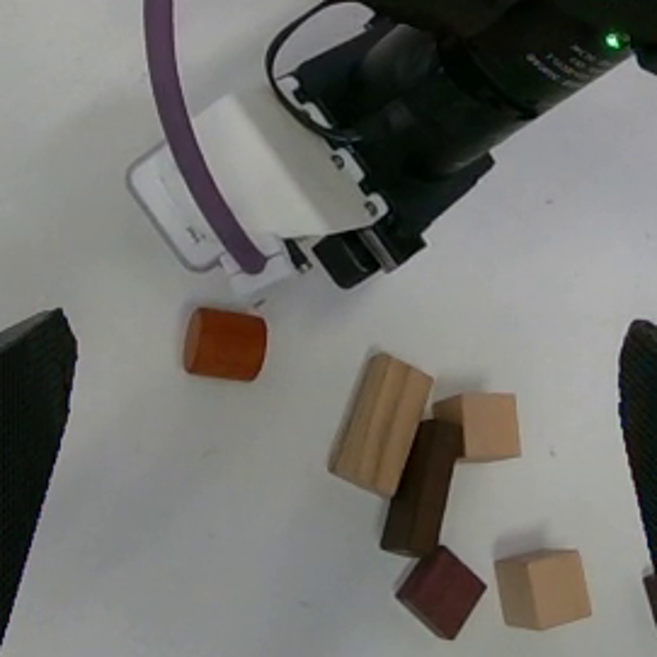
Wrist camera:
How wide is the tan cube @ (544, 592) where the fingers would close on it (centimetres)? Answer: Maybe 4.0cm.
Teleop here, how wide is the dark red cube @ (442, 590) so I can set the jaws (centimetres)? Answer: 3.3cm
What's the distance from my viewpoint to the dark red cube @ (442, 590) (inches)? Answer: Its depth is about 16.7in.
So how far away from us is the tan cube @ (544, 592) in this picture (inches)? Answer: 16.9in or so.
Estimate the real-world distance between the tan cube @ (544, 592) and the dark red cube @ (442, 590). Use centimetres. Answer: Around 4.7cm, point to point.
